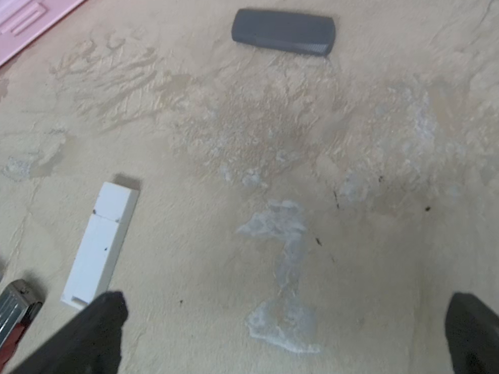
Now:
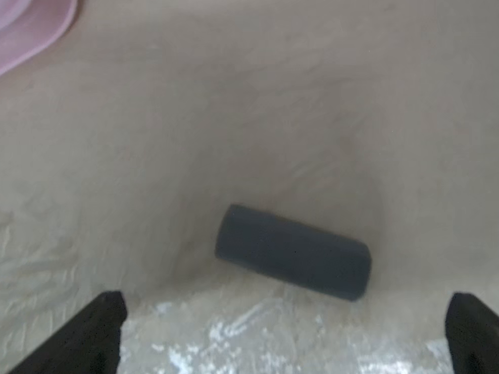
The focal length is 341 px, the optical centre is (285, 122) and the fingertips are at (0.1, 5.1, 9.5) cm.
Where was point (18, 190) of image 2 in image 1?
[128, 26]
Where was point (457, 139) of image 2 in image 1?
out of view
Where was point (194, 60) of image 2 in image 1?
out of view
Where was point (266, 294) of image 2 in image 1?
[267, 65]
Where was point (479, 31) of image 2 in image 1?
out of view
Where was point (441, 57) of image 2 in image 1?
out of view
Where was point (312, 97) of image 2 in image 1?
out of view
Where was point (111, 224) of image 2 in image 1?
[175, 37]
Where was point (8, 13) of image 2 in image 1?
out of view
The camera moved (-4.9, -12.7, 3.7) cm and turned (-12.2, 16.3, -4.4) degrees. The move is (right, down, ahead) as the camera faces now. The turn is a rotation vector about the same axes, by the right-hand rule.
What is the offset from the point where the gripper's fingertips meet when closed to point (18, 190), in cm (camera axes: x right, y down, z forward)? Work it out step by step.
Match in image 1: (128, 26)
Lens distortion: small
With the camera's turn undone = (128, 26) rotated by (12.2, -16.3, 4.4) degrees = (-25, -112)
Parallax in y = -112 - 190 = -302 px
Pixels from centre = -112 - 122 = -234 px
Depth = (focal length * move down - pixels from centre * move ahead) / parallax = (341 * (-12.7) - (-234) * 3.7) / (-302) = (-4330.7 - (-865.8)) / (-302) = -3464.9 / (-302) = 11.5 cm
Right of the camera ≈ -9.0 cm
Down from the camera ≈ 2.1 cm
Offset = (right, down, depth) - fingertips = (-9.0, 2.1, 11.5) - (0.1, 5.1, 9.5) = (-9.1, -3.0, 2.0) cm
Between the fingers? no
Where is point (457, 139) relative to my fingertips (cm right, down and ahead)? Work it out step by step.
Match in image 1: out of view, so can't triangulate
Depth by eye ≈ 13.4 cm
Right of the camera = (x - centre x) * depth / focal length = (457 - 285) * 13.4 / 341 = 6.8 cm
Down from the camera = (y - centre y) * depth / focal length = (139 - 122) * 13.4 / 341 = 0.7 cm
Offset = (right, down, depth) - fingertips = (6.8, 0.7, 13.4) - (0.1, 5.1, 9.5) = (6.7, -4.4, 3.9) cm
Between the fingers? no
